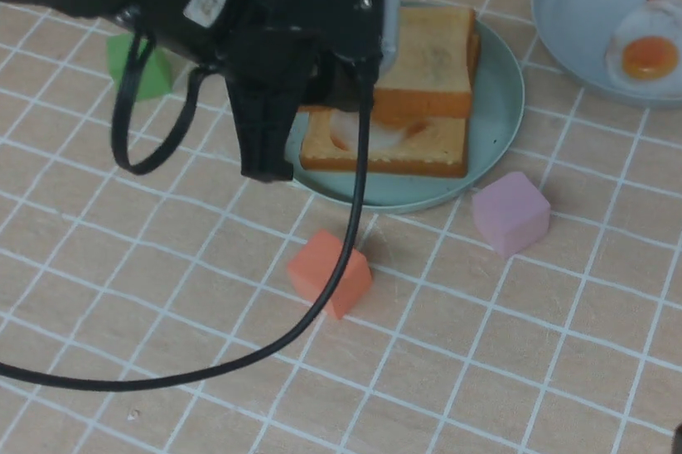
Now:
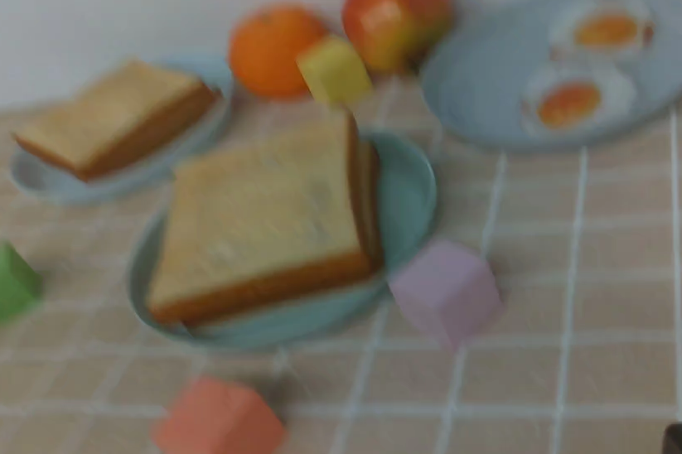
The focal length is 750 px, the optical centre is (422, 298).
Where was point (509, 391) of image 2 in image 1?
[535, 303]
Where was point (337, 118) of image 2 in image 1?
[461, 27]
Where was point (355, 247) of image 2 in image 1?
[454, 160]
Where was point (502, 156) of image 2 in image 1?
[581, 89]
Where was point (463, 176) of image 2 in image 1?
[545, 98]
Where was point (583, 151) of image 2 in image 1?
[646, 112]
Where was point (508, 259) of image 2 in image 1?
[561, 191]
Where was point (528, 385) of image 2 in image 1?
[549, 303]
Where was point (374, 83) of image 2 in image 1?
out of view
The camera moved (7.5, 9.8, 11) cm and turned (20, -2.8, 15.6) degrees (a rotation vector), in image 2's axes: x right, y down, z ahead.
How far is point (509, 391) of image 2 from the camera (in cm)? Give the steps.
Match in image 1: (535, 303)
Lens distortion: small
Without the rotation = (535, 303) rotated by (-20, 2.8, -15.6) degrees = (615, 535)
Disparity in y = 535 − 391 = 144 px
Pixels from centre = 535 − 298 = 237 px
Depth = (focal length × move down − pixels from centre × move ahead) / disparity = (750 × 9.8 − 237 × 11) / 144 = (7350 − 2607) / 144 = 4743 / 144 = 32.9 cm
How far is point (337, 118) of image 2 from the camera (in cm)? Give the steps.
Match in image 1: (461, 27)
Lens distortion: small
Without the rotation = (461, 27) rotated by (-20, 2.8, -15.6) degrees = (459, 291)
Disparity in y = 291 − 118 = 173 px
Pixels from centre = 291 − 298 = -7 px
Depth = (focal length × move down − pixels from centre × move ahead) / disparity = (750 × 9.8 − (-7) × 11) / 173 = (7350 − (-77)) / 173 = 7427 / 173 = 42.9 cm
